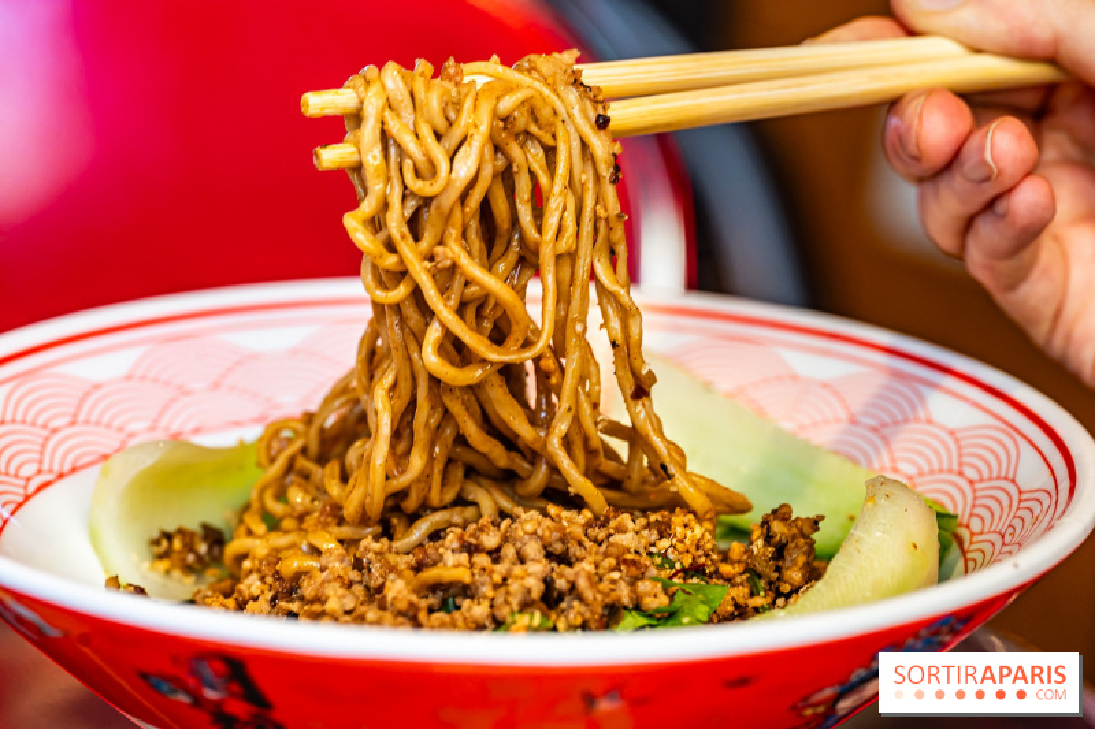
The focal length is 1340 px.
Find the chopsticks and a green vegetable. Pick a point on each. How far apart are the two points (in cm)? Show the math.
Chopsticks: pixel (756, 85), depth ~ 30.7 cm
Green vegetable: pixel (753, 456), depth ~ 33.3 cm
Gap in the image plane ~ 8.7 cm
Depth gap = 33.3 - 30.7 = 2.6 cm
Distance = sqrt(gap in the image plane**2 + depth gap**2) = sqrt(8.7**2 + 2.6**2) = 9.1 cm
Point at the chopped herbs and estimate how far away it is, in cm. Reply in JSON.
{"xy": [678, 607], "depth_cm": 25.0}
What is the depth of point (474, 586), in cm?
24.8
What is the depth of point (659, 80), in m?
0.30
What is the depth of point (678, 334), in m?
0.39
